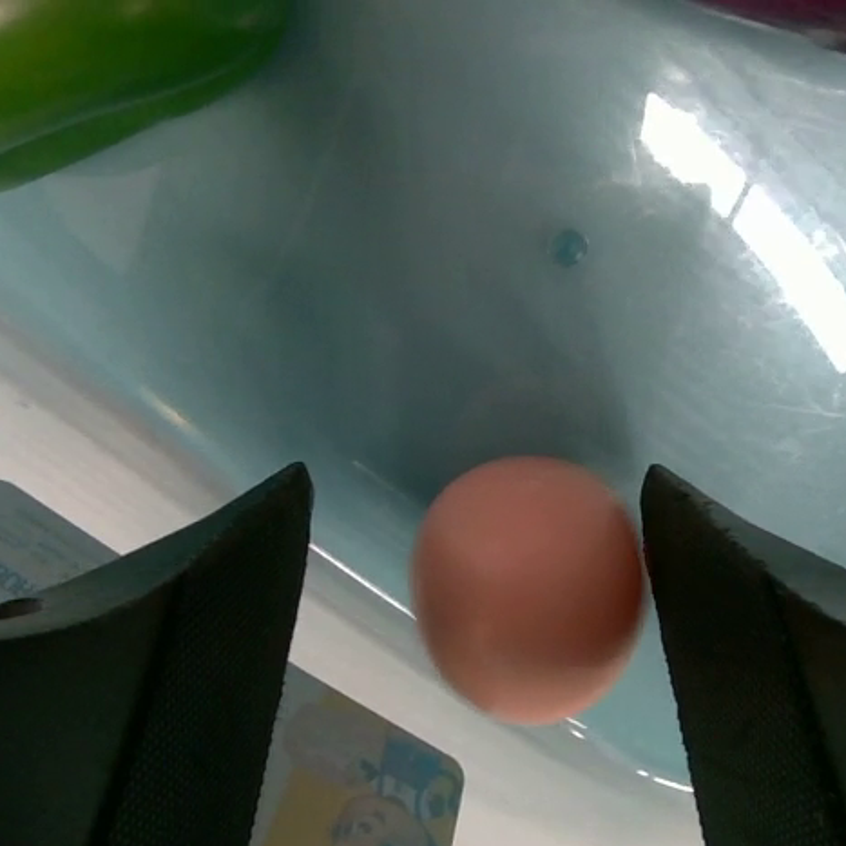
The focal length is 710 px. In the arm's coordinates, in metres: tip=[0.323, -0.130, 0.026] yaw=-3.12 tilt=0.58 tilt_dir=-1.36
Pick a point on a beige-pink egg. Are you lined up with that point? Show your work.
Beige-pink egg: pixel (526, 584)
Going straight down, the gripper lands at: (469, 519)
Offset right in the picture ~ 0.013 m
Offset up in the picture ~ 0.001 m
Picture right, in the arm's axes = (cos(yaw), sin(yaw)) = (cos(-3.12), sin(-3.12)) = (-1.000, -0.022)
Picture up, in the arm's axes = (-sin(yaw), cos(yaw)) = (0.022, -1.000)
Move = offset right * picture right + offset up * picture up = 0.013 * (-1.000, -0.022) + 0.001 * (0.022, -1.000) = (-0.013, -0.001) m
Goal = tip + move = (0.323, -0.130) + (-0.013, -0.001) = (0.310, -0.131) m
Distance to move = sqrt((-0.013)**2 + (-0.001)**2) = 0.013 m
Lined up (within 0.02 m)? 0.013 < 0.02, so yes
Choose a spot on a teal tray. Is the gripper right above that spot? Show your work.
Teal tray: pixel (759, 365)
Going straight down, the gripper lands at: (469, 519)
Offset right in the picture ~ 0.057 m
Offset up in the picture ~ 0.033 m
Picture right, in the arm's axes = (cos(yaw), sin(yaw)) = (cos(-3.12), sin(-3.12)) = (-1.000, -0.022)
Picture up, in the arm's axes = (-sin(yaw), cos(yaw)) = (0.022, -1.000)
Move = offset right * picture right + offset up * picture up = 0.057 * (-1.000, -0.022) + 0.033 * (0.022, -1.000) = (-0.056, -0.034) m
Goal = tip + move = (0.323, -0.130) + (-0.056, -0.034) = (0.267, -0.164) m
Distance to move = sqrt((-0.056)**2 + (-0.034)**2) = 0.066 m
Lined up (within 0.02 m)? 0.066 >= 0.02, so no
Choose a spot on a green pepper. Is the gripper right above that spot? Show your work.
Green pepper: pixel (51, 84)
Going straight down, the gripper lands at: (469, 519)
Offset right in the picture ~ -0.051 m
Offset up in the picture ~ 0.079 m
Picture right, in the arm's axes = (cos(yaw), sin(yaw)) = (cos(-3.12), sin(-3.12)) = (-1.000, -0.022)
Picture up, in the arm's axes = (-sin(yaw), cos(yaw)) = (0.022, -1.000)
Move = offset right * picture right + offset up * picture up = -0.051 * (-1.000, -0.022) + 0.079 * (0.022, -1.000) = (0.053, -0.078) m
Goal = tip + move = (0.323, -0.130) + (0.053, -0.078) = (0.376, -0.208) m
Distance to move = sqrt(0.053**2 + (-0.078)**2) = 0.094 m
Lined up (within 0.02 m)? 0.094 >= 0.02, so no
